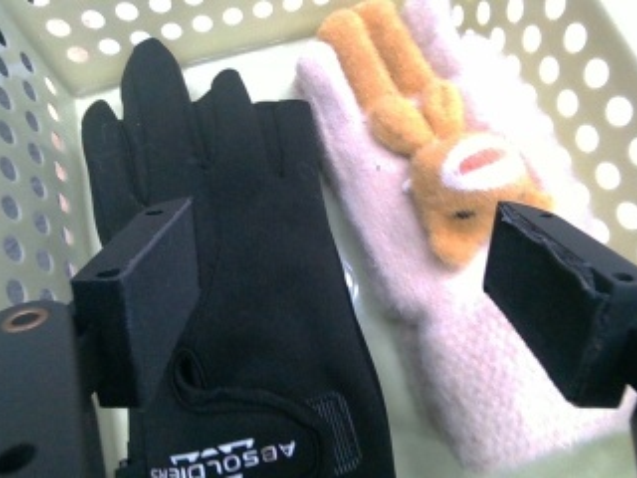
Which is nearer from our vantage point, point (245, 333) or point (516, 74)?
point (245, 333)

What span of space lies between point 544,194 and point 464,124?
0.127 ft

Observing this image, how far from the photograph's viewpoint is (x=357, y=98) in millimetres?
178

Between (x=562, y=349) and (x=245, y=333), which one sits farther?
(x=245, y=333)

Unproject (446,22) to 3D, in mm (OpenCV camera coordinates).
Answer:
(54, -91, 182)

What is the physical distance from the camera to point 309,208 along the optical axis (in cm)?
16.5

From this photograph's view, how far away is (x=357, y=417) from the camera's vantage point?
14.4cm

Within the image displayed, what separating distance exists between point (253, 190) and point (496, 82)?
0.102 m

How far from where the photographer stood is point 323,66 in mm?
188

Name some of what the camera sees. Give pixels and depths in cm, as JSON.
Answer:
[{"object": "pink glove", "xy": [450, 329], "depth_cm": 14.1}, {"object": "black glove", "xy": [233, 289], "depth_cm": 14.8}]

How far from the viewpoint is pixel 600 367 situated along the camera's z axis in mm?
74

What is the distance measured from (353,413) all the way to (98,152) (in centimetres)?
14.0

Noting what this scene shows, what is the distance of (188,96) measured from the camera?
183 millimetres

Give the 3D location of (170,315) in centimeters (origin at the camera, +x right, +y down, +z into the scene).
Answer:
(-3.1, 1.6, 8.9)

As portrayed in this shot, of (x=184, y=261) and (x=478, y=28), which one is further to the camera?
(x=478, y=28)

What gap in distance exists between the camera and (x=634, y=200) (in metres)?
0.138

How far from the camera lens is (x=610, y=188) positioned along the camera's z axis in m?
0.145

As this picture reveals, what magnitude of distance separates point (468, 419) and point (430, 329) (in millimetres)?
29
